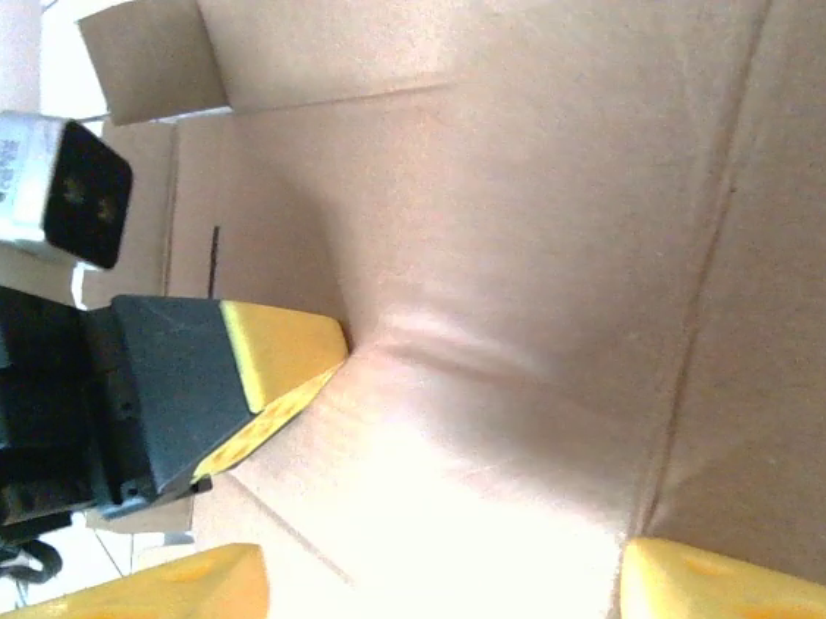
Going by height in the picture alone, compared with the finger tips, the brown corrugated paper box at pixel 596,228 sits higher.
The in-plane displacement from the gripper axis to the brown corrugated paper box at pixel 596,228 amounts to 3.5 centimeters to the right and 4.0 centimeters up.
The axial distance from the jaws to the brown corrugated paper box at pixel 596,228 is 6.4 centimeters.
